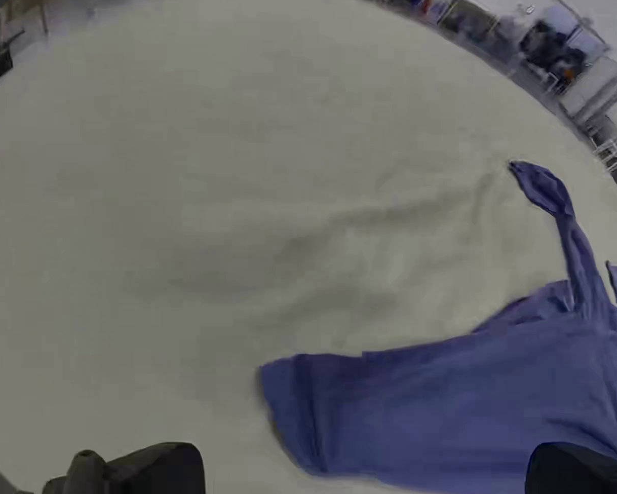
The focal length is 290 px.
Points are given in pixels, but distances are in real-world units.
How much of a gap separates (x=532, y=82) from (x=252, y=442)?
23.844 feet

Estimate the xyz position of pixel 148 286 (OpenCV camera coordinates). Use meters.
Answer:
(-0.115, 0.023, 0.188)

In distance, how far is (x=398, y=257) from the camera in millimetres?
242

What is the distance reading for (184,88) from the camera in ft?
1.04

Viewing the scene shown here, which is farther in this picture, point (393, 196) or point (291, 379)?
point (393, 196)

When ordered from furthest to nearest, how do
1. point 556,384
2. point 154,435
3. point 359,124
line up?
point 359,124 → point 556,384 → point 154,435

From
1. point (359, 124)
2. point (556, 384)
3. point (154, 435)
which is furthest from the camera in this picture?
point (359, 124)

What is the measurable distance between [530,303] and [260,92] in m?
0.40

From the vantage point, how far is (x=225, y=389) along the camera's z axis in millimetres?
164

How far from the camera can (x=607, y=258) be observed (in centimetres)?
38.2

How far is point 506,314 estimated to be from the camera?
23.2 cm

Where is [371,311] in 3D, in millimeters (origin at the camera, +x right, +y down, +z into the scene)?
(47, 48, 210)

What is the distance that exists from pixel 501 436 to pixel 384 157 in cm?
30.7

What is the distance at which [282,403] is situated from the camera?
6.51 inches

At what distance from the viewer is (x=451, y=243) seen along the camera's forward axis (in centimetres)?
26.6

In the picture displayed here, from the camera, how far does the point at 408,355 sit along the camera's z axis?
19.6 cm

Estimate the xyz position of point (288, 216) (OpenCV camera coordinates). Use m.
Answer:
(-0.017, -0.026, 0.240)

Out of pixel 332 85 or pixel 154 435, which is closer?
pixel 154 435

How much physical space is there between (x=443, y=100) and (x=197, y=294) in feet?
1.71

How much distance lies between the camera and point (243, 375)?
0.17 m

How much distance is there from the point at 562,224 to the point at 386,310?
404 mm

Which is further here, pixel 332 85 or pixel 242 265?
pixel 332 85

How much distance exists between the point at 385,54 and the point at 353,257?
0.52m
